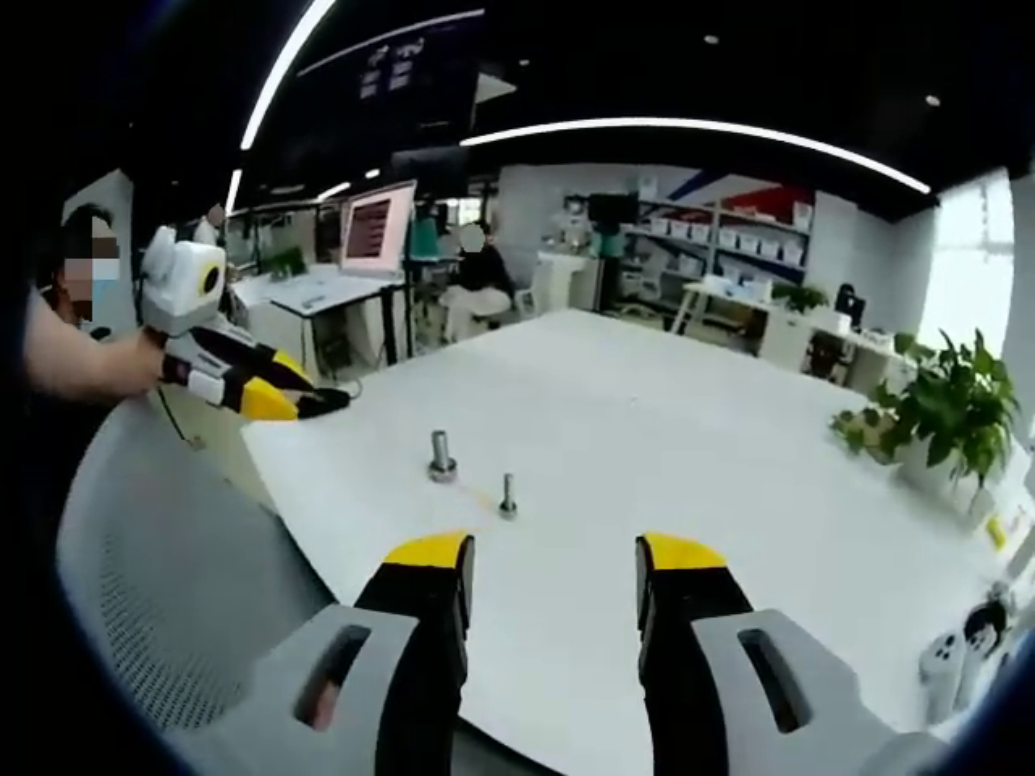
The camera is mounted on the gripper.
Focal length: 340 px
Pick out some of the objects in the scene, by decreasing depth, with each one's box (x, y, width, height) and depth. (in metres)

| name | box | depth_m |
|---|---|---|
| white storage bin | [679, 255, 23, 21] | 4.511 |
| white storage bin | [783, 242, 21, 25] | 3.488 |
| white storage bin | [792, 202, 21, 29] | 3.232 |
| green potted plant | [771, 283, 59, 32] | 2.366 |
| computer monitor | [340, 181, 76, 95] | 0.748 |
| white desk | [233, 265, 173, 108] | 0.623 |
| white desk | [244, 310, 752, 466] | 0.517 |
| metal bolt | [429, 430, 29, 53] | 0.406 |

